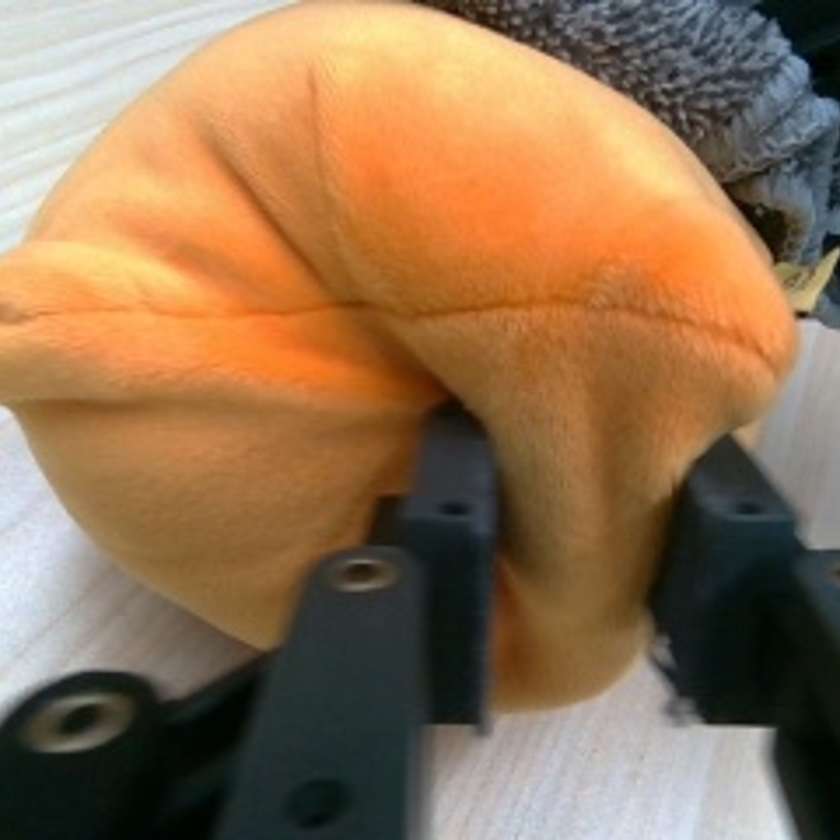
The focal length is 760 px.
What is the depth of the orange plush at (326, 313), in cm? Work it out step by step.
Physical span ≈ 8.0 cm
Edges: (65, 179), (669, 489)
Apparent span = √((669 - 65)² + (489 - 179)²) = 679 px
Distance from the camera = focal length × physical span / apparent span = 760 × 8.0 / 679 = 9.0 cm
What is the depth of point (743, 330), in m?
0.077
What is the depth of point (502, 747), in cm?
15.0
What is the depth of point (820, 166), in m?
0.124
